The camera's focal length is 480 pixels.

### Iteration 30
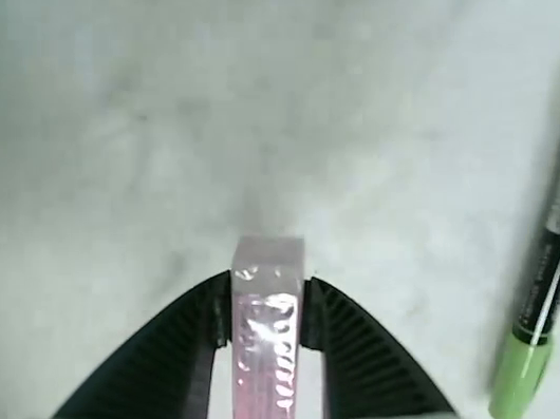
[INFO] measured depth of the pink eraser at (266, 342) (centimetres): 12.5

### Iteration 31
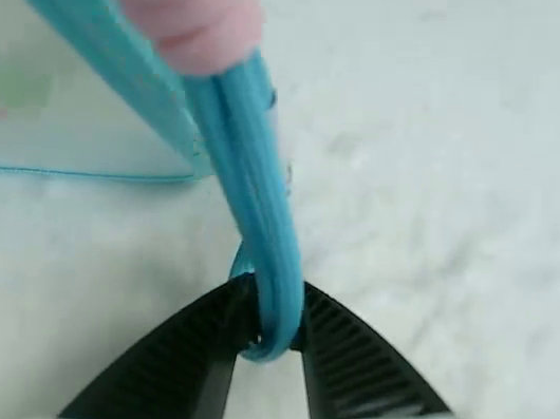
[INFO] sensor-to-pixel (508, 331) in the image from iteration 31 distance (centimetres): 15.8
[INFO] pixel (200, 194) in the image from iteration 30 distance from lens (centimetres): 15.1

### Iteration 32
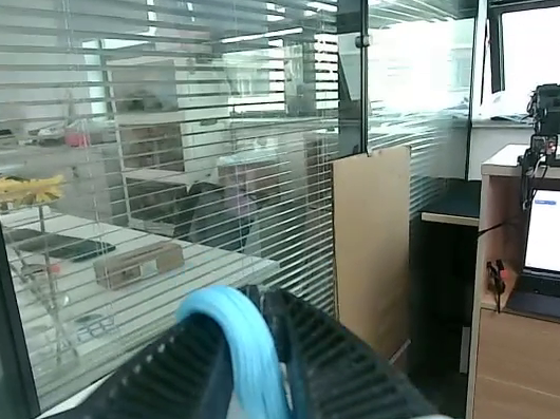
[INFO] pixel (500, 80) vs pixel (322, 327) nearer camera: pixel (322, 327)
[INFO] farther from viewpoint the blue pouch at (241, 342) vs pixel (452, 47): pixel (452, 47)
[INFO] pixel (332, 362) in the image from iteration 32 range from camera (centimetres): 9.9

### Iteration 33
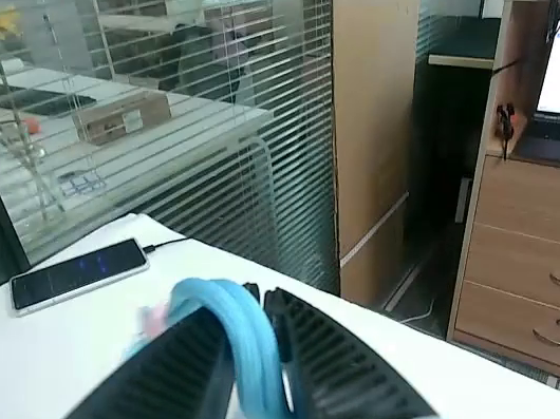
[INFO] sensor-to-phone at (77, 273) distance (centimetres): 62.8
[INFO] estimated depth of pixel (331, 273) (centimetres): 140.0

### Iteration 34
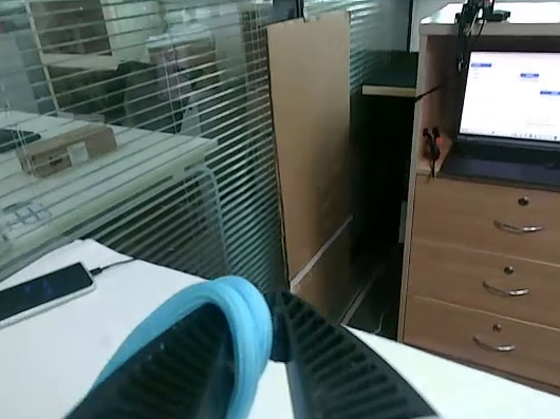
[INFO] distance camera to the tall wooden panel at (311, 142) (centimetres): 133.8
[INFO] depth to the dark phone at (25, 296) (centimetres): 64.1
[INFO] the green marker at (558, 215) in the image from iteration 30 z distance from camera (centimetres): 14.2

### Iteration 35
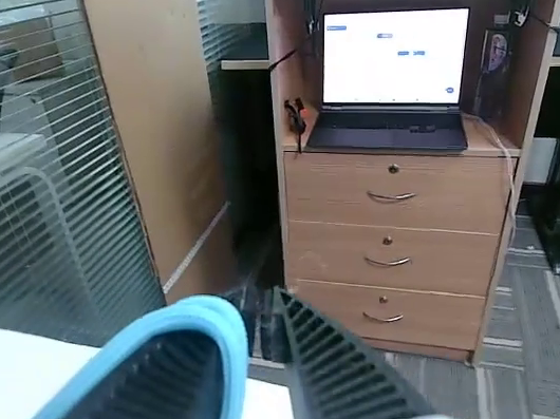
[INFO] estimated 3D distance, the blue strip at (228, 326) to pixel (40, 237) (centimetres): 97.0
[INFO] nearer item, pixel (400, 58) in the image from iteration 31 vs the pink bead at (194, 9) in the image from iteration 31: pink bead at (194, 9) in the image from iteration 31
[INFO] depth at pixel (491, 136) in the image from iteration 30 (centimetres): 13.6
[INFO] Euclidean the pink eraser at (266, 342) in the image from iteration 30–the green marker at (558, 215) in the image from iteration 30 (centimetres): 9.5
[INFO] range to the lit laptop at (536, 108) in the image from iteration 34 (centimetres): 117.0
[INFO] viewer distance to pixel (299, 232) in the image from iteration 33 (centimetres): 121.4
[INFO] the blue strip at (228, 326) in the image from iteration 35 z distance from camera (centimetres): 11.0
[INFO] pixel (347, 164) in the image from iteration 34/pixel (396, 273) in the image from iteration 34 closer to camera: pixel (347, 164) in the image from iteration 34
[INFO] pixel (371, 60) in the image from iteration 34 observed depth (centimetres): 162.8
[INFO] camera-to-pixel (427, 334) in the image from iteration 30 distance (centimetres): 16.8
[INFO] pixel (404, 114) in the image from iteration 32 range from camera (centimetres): 146.7
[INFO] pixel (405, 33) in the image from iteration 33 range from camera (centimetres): 128.6
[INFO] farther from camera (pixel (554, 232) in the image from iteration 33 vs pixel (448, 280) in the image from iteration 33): pixel (448, 280) in the image from iteration 33
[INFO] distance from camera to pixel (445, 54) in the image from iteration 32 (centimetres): 166.1
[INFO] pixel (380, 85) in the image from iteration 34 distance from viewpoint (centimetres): 154.4
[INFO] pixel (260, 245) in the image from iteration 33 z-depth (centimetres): 110.5
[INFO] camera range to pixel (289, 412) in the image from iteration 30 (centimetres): 13.5
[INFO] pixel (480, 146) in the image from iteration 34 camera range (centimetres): 127.6
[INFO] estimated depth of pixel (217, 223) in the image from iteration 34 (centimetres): 112.2
